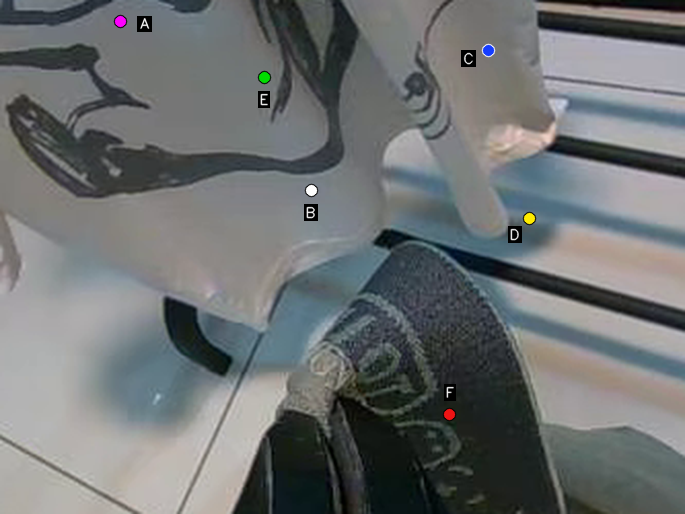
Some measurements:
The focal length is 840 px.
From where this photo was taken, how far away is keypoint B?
around 596 millimetres
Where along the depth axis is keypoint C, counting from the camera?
around 490 millimetres
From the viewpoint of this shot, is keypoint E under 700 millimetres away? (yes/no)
yes
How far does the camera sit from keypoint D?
around 804 millimetres
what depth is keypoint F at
around 113 millimetres
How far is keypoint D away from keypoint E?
around 388 millimetres
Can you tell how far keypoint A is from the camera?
around 429 millimetres
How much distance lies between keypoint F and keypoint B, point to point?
around 489 millimetres
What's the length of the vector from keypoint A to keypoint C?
around 207 millimetres
